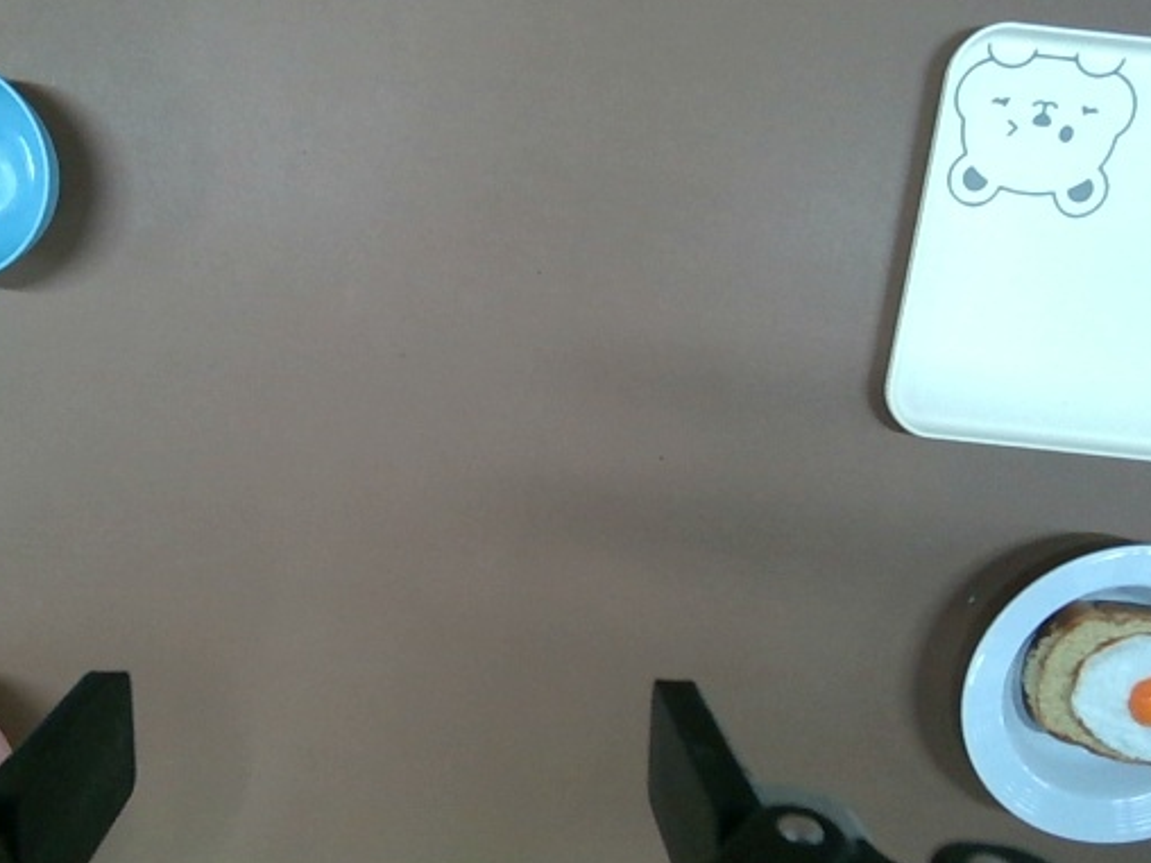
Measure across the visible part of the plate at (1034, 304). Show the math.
Real size ≈ 26.6 cm
Opposite edges: (1023, 444), (1066, 30)
Apparent size = √((1066 - 1023)² + (444 - 30)²) = 416 px
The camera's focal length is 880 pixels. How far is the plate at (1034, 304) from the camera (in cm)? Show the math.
Depth = focal length × real size / apparent size = 880 × 26.6 / 416 = 56.3 cm
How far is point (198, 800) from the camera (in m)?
0.646
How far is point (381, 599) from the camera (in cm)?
61.8
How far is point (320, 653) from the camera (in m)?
0.626
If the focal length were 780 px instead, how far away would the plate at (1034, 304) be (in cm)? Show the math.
Depth = focal length × real size / apparent size = 780 × 26.6 / 416 = 49.9 cm
